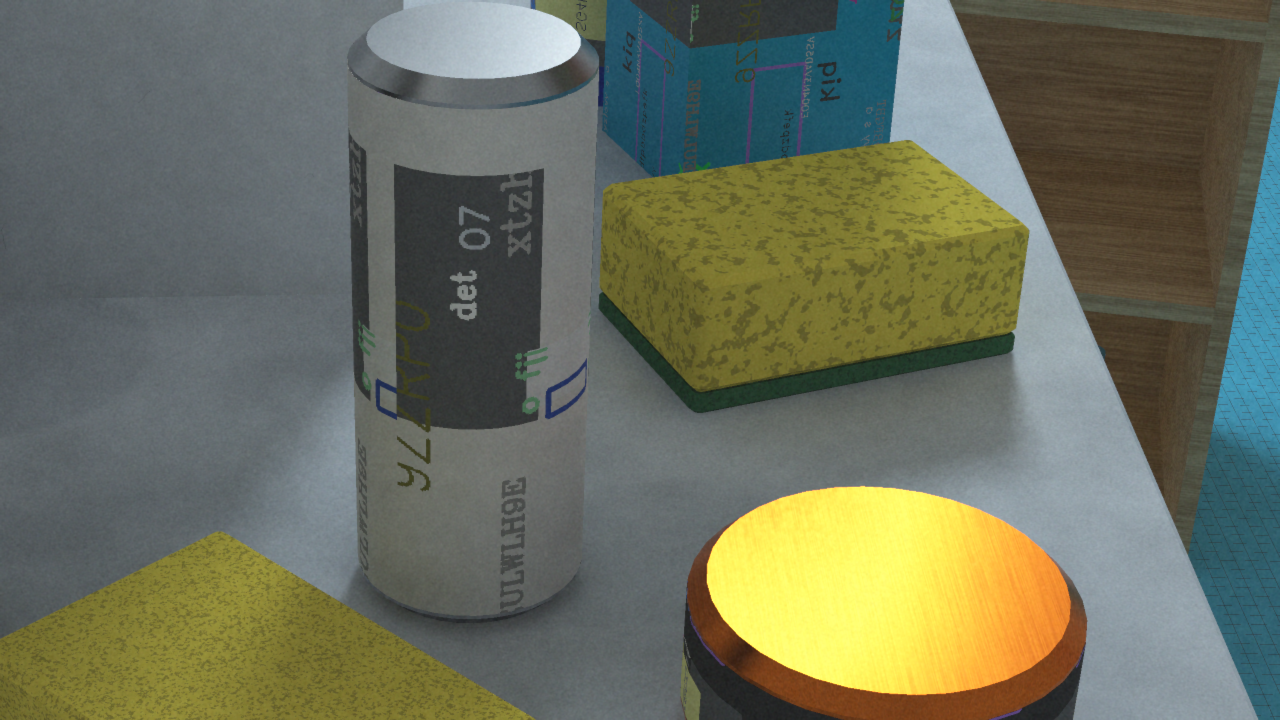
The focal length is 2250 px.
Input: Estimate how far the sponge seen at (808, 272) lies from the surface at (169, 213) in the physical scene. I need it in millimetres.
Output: I'd say 184 mm.
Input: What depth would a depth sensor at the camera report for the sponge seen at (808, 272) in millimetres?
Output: Around 598 mm.
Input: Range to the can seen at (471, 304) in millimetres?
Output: 473 mm.
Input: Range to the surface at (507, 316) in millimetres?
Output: About 476 mm from the camera.
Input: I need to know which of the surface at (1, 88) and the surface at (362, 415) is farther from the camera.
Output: That would be the surface at (1, 88).
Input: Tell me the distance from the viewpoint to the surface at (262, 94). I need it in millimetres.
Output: Maybe 625 mm.
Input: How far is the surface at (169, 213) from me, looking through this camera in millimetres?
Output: Maybe 639 mm.
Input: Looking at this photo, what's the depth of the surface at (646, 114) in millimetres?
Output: Its depth is about 734 mm.
